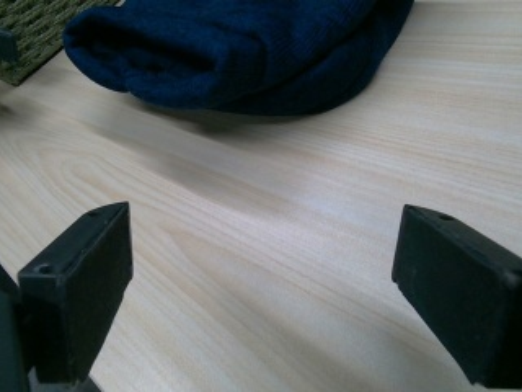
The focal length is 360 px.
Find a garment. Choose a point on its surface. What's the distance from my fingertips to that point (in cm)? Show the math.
Where the fingertips would meet: at (255, 223), depth ≈ 11.2 cm
Garment: at (242, 49), depth ≈ 14.7 cm
Forward = object depth − fingertip depth = 14.7 − 11.2 = 3.5 cm
Right of the fingertips ≈ -0.3 cm
Down from the fingertips ≈ -6.9 cm
Distance = √(forward² + right² + down²) = √(3.5² + (-0.3)² + (-6.9)²) = 7.7 cm
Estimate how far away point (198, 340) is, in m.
0.138
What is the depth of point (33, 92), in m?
0.339
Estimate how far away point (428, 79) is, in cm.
17.0
